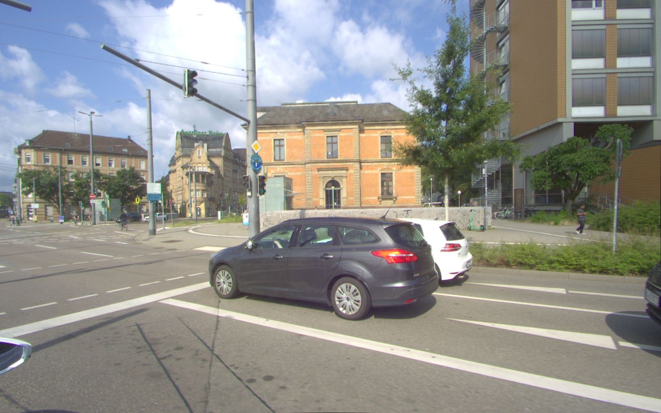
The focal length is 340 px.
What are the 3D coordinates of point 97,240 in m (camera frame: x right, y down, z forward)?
(-14.82, 1.65, 21.46)

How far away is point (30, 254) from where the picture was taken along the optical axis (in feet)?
47.0

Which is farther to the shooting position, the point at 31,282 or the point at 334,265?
the point at 31,282

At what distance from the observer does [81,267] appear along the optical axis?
1054 centimetres

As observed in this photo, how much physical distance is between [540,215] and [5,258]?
30490mm

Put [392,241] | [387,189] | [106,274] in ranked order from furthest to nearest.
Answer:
1. [387,189]
2. [106,274]
3. [392,241]

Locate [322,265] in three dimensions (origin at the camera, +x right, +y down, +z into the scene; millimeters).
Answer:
(-128, 768, 5142)

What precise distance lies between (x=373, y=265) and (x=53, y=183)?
8281cm

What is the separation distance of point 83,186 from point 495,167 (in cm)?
7800

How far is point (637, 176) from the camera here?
23.9 m

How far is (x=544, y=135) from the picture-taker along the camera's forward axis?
2846cm

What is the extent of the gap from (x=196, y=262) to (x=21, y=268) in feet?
16.8

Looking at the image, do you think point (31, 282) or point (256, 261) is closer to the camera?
point (256, 261)

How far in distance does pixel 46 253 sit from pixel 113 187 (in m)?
69.9

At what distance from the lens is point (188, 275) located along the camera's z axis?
8.83 meters

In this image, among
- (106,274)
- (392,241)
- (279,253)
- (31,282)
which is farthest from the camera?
(106,274)

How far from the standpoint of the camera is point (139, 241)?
20539 mm

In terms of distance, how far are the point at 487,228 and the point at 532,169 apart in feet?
31.2

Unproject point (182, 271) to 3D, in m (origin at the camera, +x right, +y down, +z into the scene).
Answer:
(-4.20, 1.60, 9.55)

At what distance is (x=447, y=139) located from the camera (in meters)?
9.61

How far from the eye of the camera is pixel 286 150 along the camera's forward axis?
1545 inches

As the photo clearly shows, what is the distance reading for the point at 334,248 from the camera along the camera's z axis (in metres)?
5.13

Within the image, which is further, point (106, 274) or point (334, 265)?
point (106, 274)
